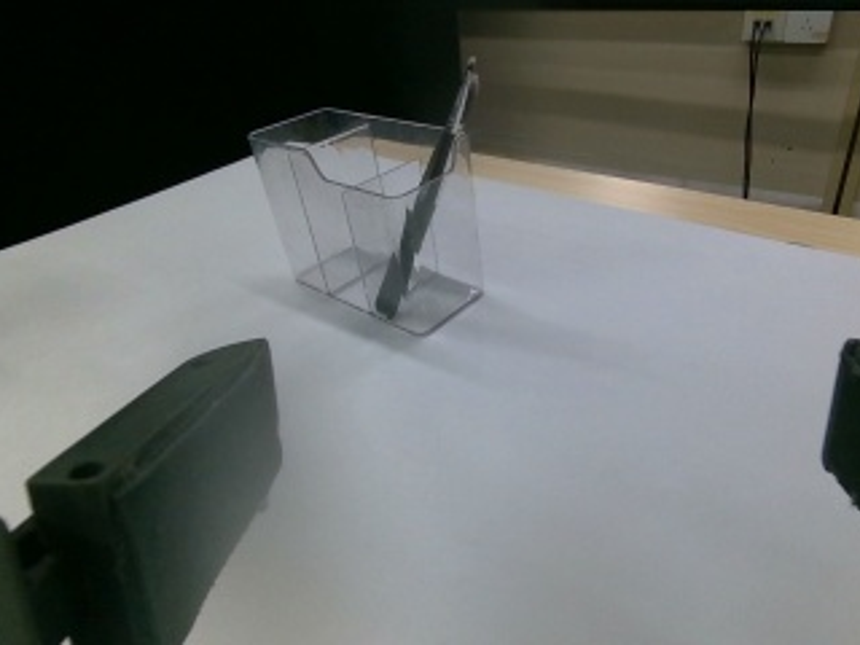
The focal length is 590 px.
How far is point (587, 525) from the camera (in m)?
0.222
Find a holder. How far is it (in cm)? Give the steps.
Position in the image: (339, 159)
Endpoints: (357, 113), (377, 316)
Apparent size = √((377 - 357)² + (316 - 113)²) = 204 px
Actual size ≈ 12.7 cm
Depth = focal length × actual size / apparent size = 590 × 12.7 / 204 = 36.7 cm
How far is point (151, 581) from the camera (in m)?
0.060
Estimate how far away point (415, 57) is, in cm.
126.3
